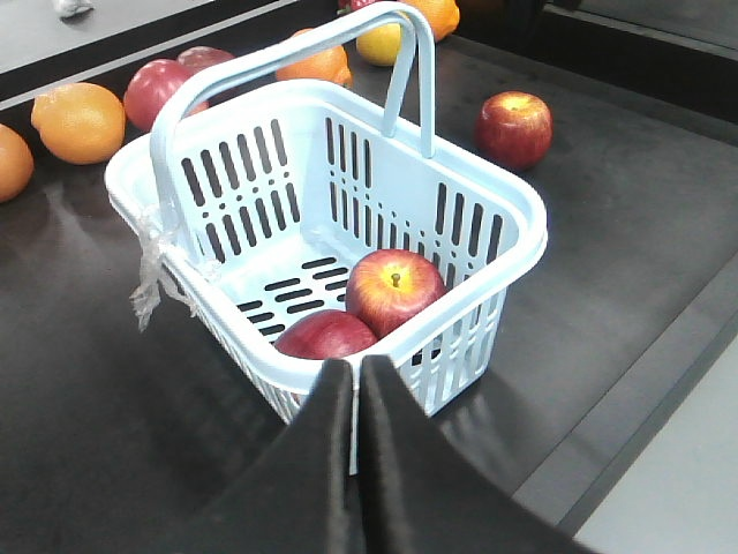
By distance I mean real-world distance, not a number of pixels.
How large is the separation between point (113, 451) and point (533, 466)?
29.0cm

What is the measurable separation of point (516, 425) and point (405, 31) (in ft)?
0.876

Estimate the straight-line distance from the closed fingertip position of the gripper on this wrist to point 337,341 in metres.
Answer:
0.242

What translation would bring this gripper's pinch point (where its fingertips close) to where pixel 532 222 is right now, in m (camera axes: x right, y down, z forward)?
(0.098, -0.049, 0.207)

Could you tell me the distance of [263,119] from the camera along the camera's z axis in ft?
1.535

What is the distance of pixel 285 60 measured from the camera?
0.288 m

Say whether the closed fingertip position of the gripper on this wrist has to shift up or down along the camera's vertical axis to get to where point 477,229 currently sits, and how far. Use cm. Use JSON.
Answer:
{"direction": "up", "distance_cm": 4.8}

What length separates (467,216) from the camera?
1.253 feet

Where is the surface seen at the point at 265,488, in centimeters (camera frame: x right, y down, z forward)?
(-1.1, 2.8, 7.0)

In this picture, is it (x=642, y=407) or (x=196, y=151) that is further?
(x=196, y=151)

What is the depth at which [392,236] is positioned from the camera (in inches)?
18.71

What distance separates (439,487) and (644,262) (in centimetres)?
48.8

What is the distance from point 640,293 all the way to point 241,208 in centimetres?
34.4

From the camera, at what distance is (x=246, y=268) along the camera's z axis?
52.5 cm

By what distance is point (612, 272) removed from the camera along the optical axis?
0.492 meters

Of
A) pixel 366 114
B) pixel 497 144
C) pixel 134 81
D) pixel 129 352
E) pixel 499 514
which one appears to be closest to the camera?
pixel 499 514

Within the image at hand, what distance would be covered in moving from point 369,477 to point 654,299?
443 mm

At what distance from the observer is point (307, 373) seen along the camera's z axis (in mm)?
266

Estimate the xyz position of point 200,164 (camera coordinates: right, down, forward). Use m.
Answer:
(-0.126, -0.071, 0.450)

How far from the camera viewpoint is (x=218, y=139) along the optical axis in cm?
45.1

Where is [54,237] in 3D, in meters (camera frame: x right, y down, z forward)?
(-0.317, -0.019, 0.597)

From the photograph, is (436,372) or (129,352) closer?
(436,372)

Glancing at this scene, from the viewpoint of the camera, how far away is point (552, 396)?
0.411 m

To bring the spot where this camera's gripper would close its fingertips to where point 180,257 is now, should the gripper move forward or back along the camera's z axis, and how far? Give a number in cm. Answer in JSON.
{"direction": "forward", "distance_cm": 20.7}

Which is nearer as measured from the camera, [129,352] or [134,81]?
[129,352]

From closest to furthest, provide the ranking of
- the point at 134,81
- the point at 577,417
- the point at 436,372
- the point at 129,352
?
the point at 436,372 < the point at 577,417 < the point at 129,352 < the point at 134,81

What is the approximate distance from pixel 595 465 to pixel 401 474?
325 mm
